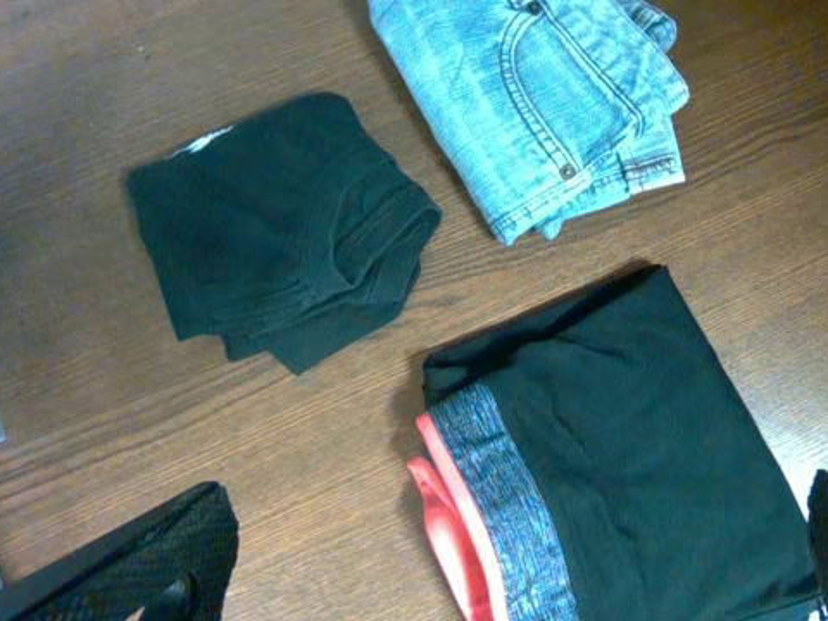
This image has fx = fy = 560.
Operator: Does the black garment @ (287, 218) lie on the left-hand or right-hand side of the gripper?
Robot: left
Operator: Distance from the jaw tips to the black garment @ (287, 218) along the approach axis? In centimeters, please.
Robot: roughly 25.7 cm
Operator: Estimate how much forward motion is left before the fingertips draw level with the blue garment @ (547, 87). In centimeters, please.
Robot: roughly 30.5 cm
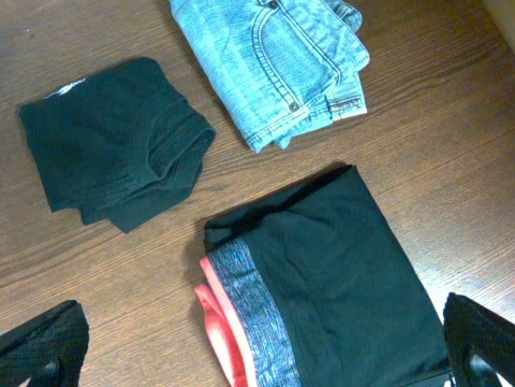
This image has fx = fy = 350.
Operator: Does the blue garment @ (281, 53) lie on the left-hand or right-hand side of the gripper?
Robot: right
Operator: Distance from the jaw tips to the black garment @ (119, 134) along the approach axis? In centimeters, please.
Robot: roughly 25.8 cm
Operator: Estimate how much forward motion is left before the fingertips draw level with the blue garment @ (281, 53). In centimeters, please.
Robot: roughly 30.6 cm
